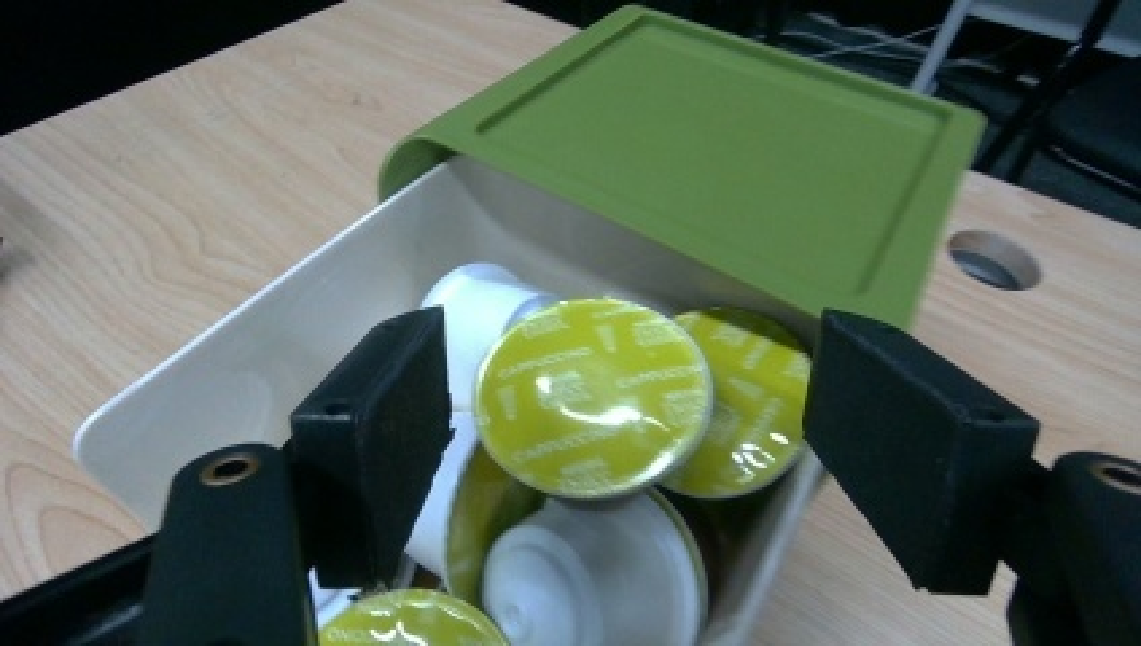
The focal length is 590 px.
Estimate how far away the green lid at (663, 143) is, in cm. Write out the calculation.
Physical span ≈ 13.6 cm
Endpoints: (483, 92), (941, 224)
Apparent span = sqrt((941 - 483)^2 + (224 - 92)^2) = 477 px
Depth = focal length * physical span / apparent span = 590 * 13.6 / 477 = 16.8 cm
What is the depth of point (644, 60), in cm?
20.9
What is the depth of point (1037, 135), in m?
0.803
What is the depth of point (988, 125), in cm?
152.4
